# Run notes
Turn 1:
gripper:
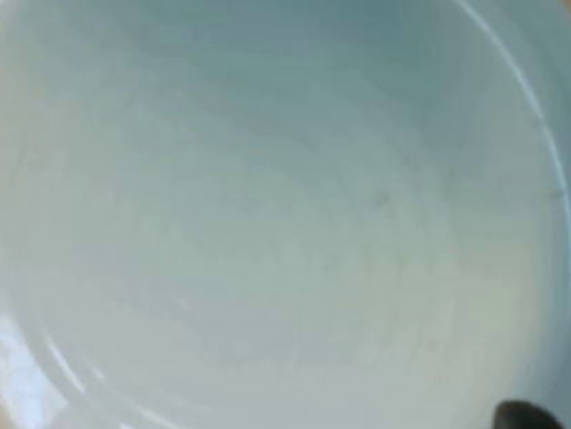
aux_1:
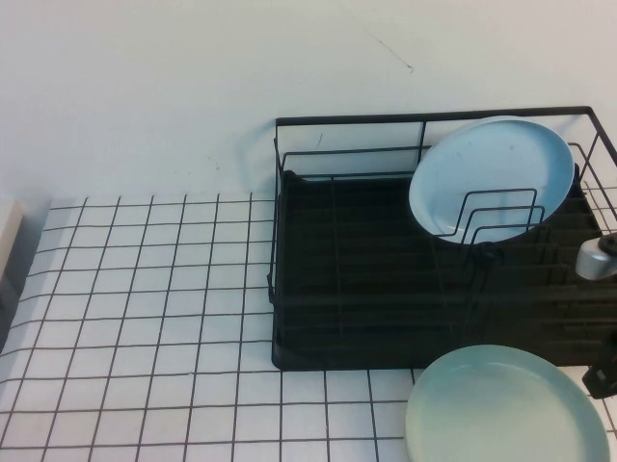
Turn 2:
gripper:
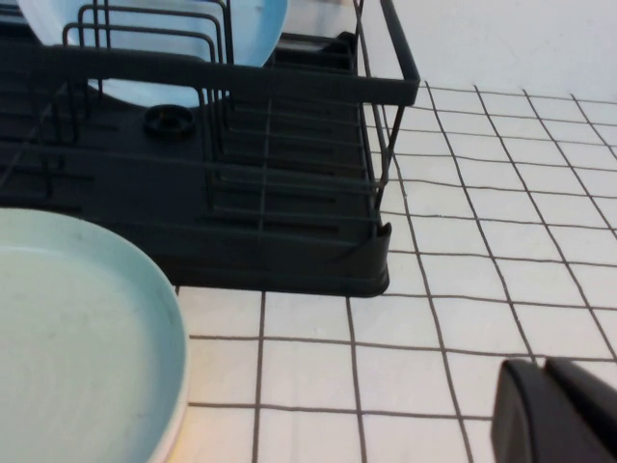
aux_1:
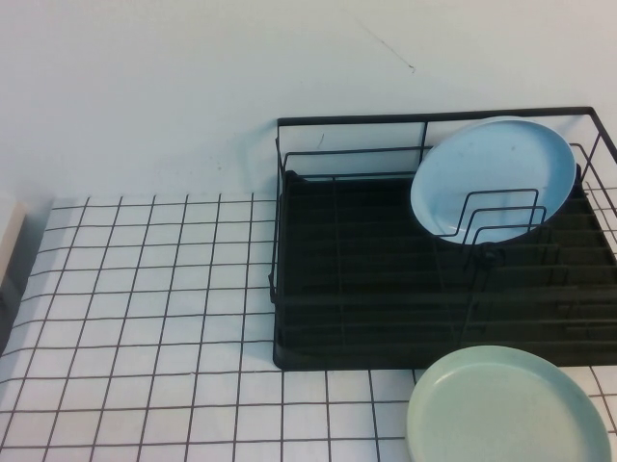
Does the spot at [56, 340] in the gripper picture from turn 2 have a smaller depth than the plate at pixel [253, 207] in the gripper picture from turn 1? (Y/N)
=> N.
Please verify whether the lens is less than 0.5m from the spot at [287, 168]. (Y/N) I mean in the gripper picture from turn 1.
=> Y.
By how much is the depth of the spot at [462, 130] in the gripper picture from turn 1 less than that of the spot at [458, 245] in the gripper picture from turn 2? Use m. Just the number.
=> 0.192
